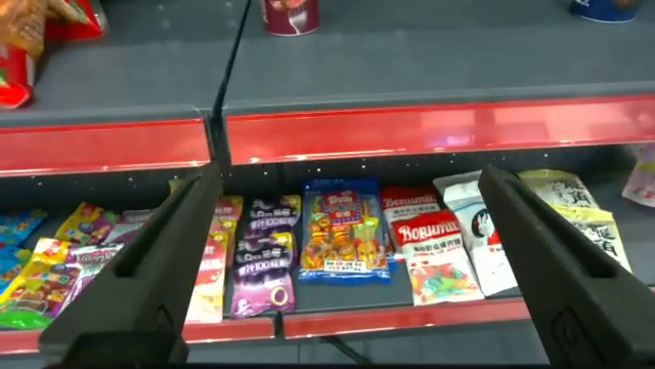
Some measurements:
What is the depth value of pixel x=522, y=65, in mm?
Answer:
Approximately 311 mm.
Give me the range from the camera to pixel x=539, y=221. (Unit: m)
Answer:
Approximately 0.096 m.
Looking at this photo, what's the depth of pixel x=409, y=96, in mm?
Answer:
Approximately 274 mm.
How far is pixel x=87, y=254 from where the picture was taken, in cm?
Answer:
Approximately 61.8 cm.
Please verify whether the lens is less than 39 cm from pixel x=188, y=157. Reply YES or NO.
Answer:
YES.
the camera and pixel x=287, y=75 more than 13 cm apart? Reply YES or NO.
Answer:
YES.
